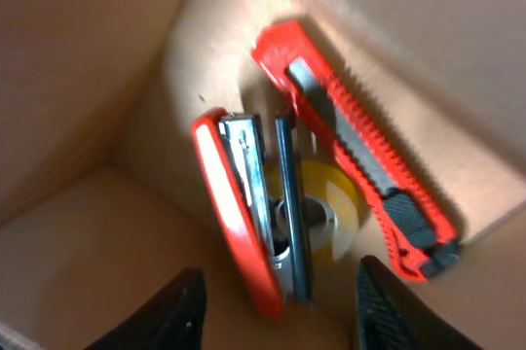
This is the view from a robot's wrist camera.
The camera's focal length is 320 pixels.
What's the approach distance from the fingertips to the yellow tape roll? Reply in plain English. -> Roughly 6.1 cm.
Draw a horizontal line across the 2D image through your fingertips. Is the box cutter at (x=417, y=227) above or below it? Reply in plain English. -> The box cutter at (x=417, y=227) appears above the fingertips in the 2D image.
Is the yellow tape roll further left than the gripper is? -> No
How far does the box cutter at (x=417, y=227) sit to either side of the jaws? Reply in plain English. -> Something like 7.1 cm right.
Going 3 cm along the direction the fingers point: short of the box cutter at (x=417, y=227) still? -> Yes
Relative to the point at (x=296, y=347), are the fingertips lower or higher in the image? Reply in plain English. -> The fingertips are higher in the image.
